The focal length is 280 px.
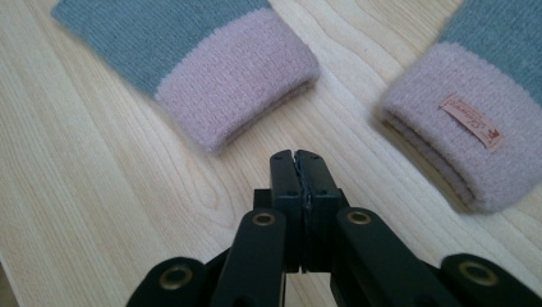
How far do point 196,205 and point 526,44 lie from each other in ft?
0.656

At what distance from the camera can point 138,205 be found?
0.506ft

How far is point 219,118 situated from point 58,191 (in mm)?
105

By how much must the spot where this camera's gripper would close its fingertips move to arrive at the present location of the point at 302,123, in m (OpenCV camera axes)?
(0.009, -0.023, 0.044)

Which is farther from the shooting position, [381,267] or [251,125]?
[251,125]

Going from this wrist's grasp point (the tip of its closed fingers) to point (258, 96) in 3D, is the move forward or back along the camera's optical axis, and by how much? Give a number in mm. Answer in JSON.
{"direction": "forward", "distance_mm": 31}

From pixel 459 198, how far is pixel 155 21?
201 mm

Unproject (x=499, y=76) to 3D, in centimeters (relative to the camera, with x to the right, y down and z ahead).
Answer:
(11.9, -4.0, 14.3)

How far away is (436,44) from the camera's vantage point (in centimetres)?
15.7

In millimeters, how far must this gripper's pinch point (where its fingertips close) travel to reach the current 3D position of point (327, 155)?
46

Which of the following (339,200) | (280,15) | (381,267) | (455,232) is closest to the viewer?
(381,267)

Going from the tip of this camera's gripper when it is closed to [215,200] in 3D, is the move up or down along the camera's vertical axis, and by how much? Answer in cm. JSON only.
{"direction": "down", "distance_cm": 1.9}

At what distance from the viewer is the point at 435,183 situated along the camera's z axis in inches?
5.71

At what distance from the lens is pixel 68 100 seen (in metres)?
0.170

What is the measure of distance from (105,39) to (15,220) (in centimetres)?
11.9

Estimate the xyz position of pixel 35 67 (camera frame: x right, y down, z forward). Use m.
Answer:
(-0.151, -0.055, 0.177)

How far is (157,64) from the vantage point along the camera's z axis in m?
0.163

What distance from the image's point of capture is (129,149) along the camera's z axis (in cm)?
16.1

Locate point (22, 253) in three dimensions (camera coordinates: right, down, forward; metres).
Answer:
(-0.138, 0.056, 0.154)

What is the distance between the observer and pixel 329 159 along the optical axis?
151 millimetres

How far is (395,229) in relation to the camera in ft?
0.466

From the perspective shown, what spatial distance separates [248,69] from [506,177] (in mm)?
137

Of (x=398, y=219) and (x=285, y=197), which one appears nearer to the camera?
(x=285, y=197)

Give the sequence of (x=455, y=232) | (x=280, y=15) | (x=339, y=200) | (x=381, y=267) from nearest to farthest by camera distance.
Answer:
(x=381, y=267), (x=339, y=200), (x=455, y=232), (x=280, y=15)

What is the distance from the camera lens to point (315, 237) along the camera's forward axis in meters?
0.076

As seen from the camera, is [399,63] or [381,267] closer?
[381,267]

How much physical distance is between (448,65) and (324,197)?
0.393 ft
